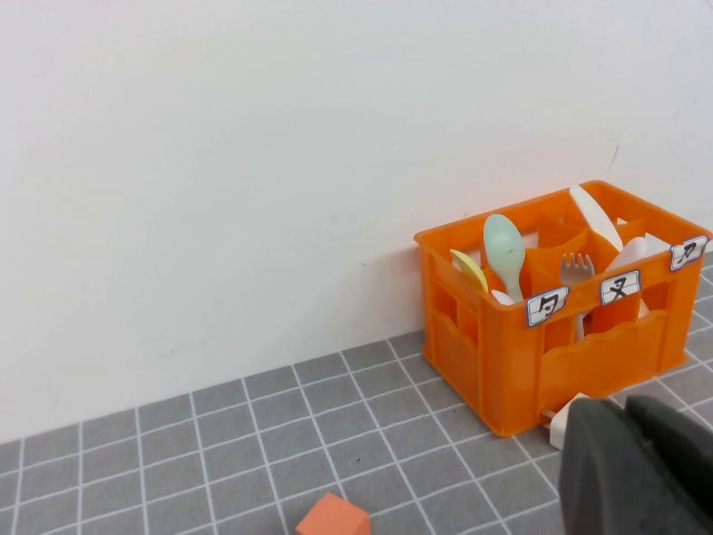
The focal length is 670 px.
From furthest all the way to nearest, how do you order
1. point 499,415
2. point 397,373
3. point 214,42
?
point 397,373, point 499,415, point 214,42

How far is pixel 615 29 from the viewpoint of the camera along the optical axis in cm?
57.7

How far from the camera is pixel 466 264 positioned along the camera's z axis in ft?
1.74

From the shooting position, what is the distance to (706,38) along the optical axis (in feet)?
2.00

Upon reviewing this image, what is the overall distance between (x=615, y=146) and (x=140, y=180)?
0.43m

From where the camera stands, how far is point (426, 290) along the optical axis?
0.61 meters

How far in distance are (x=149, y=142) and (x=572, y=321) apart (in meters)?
0.35

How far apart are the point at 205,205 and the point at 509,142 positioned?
10.71 inches

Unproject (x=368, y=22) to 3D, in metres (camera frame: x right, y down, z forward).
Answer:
(0.011, -0.192, 0.507)

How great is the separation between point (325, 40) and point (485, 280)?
0.22 meters

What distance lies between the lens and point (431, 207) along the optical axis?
61.1 centimetres

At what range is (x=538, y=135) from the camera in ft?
1.99

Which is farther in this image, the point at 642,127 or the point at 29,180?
the point at 642,127

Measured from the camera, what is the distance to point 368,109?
54.2 cm

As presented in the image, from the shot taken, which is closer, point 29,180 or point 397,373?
point 29,180

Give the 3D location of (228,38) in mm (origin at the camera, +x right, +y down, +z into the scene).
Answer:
(-88, -171, 481)

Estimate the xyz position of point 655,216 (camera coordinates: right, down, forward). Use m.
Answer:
(0.263, -0.054, 0.591)

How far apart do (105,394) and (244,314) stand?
14.3 cm

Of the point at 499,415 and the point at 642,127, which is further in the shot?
the point at 642,127

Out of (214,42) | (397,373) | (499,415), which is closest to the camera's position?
(214,42)

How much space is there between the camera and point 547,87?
585 mm

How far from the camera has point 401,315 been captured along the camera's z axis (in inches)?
26.38

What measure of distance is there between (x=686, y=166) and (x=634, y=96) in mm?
112
